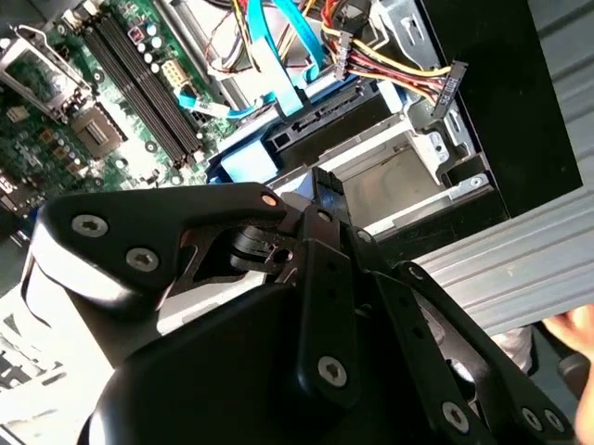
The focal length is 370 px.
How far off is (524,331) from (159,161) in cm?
65.7

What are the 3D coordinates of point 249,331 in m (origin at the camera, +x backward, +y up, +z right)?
(-0.074, -0.022, -0.009)

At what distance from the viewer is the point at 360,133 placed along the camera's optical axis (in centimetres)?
19.2

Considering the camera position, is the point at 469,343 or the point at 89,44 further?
the point at 89,44

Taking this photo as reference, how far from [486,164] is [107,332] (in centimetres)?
17.2

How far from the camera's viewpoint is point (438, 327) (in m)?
0.11

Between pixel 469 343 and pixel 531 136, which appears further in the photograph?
pixel 531 136

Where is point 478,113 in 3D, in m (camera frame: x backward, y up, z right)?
(-0.162, 0.048, 0.081)

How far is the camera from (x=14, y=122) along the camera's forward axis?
0.35 meters

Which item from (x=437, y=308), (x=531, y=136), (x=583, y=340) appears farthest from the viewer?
(x=583, y=340)

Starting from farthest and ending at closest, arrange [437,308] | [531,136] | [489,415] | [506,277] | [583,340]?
[583,340]
[506,277]
[531,136]
[437,308]
[489,415]

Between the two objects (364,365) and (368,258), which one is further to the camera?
(368,258)

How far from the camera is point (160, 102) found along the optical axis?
0.32 meters

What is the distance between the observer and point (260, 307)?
0.265 feet

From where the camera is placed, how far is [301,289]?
8.5 centimetres

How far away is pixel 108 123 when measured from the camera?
34.1 centimetres

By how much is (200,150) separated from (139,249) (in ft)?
0.92

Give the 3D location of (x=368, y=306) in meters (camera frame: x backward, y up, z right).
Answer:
(-0.101, -0.024, 0.020)

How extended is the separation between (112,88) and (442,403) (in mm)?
357

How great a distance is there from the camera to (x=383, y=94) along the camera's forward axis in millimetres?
174

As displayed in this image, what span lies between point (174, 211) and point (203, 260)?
21 millimetres

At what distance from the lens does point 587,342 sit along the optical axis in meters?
0.49

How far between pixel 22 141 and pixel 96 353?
38.9 cm
